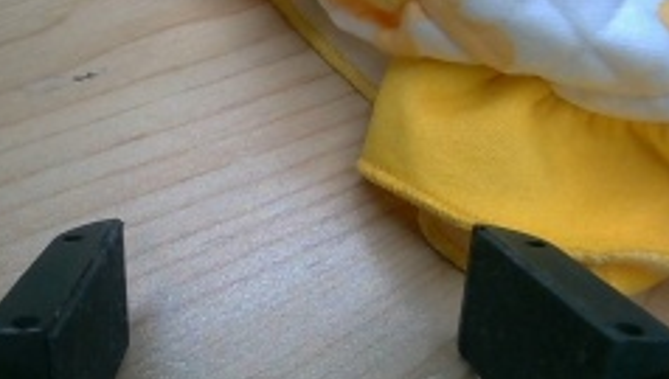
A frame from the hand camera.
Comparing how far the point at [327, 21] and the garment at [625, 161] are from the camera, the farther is the point at [327, 21].
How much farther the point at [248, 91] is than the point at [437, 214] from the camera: 2.7 centimetres.
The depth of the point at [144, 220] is 11.5 centimetres.
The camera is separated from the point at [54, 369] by 5.9 centimetres.
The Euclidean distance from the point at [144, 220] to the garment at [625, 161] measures 8.8 centimetres.
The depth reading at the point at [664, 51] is 10.5 centimetres.
